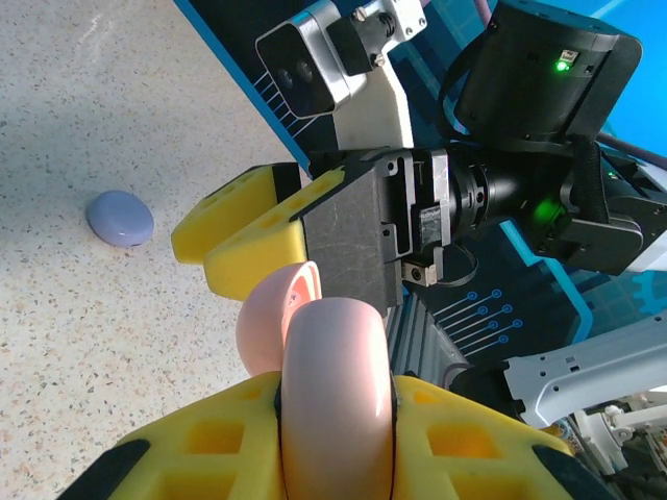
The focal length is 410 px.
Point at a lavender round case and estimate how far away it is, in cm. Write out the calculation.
Position in the image: (120, 219)
Edge pixels: (97, 196), (144, 243)
Size in pixels = √((144 − 97)² + (243 − 196)²) = 66 px
Real size ≈ 5.0 cm
Distance = focal length × real size / size in pixels = 410 × 5.0 / 66 = 31.1 cm
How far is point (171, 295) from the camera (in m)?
0.34
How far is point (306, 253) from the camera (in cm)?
13.7
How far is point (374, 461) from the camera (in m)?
0.07
